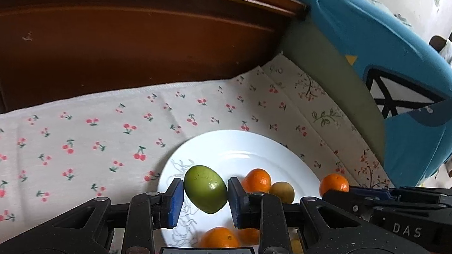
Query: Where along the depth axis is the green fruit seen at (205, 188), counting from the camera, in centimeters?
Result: I'd estimate 14.1 centimeters.
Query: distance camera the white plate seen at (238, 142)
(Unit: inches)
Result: Estimated at 11.3 inches.
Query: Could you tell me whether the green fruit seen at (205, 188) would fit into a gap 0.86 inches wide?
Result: no
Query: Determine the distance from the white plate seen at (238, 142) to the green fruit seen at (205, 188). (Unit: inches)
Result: Approximately 6.0 inches.
